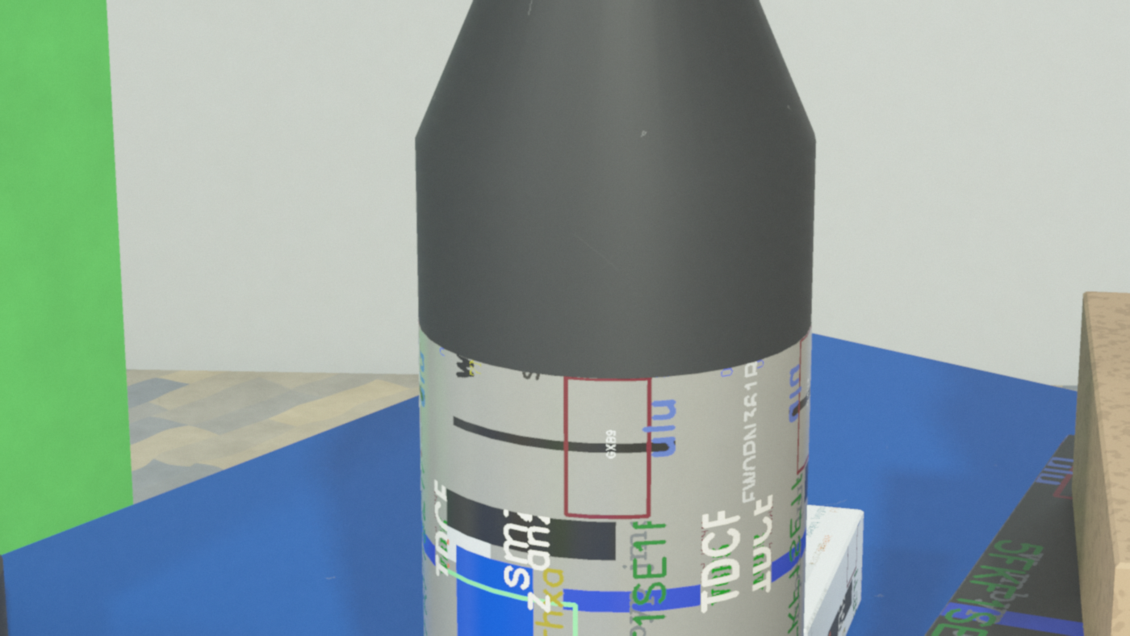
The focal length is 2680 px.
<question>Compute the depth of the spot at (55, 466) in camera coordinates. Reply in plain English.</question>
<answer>It's about 1.258 m away.</answer>
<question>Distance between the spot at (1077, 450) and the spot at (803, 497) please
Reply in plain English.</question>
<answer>I'd say 0.115 m.</answer>
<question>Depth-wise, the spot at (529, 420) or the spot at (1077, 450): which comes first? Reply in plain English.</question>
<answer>The spot at (529, 420), it seems.</answer>
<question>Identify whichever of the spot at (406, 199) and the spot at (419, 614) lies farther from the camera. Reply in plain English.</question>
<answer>The spot at (406, 199), I'd say.</answer>
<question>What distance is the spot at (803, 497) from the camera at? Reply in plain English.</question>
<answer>0.518 m, roughly.</answer>
